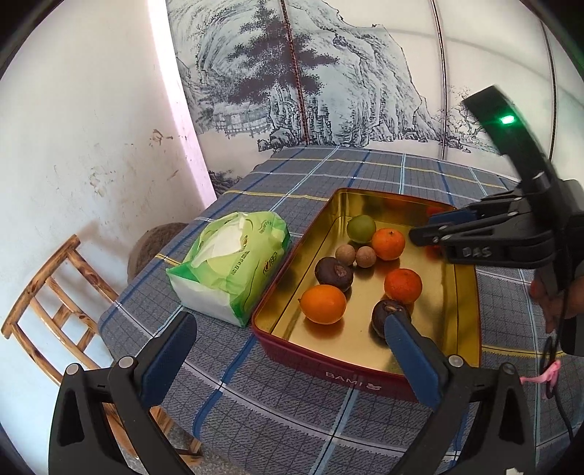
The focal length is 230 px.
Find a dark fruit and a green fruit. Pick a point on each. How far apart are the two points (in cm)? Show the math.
Dark fruit: pixel (331, 271), depth ~ 21.4 cm
Green fruit: pixel (361, 228), depth ~ 26.2 cm
Difference in the image plane ~ 6.6 cm
Depth difference = 26.2 - 21.4 = 4.8 cm
Distance = sqrt(difference in the image plane**2 + depth difference**2) = sqrt(6.6**2 + 4.8**2) = 8.2 cm
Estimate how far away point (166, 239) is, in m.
0.86
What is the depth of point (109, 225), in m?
0.63
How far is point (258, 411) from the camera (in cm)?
14.5
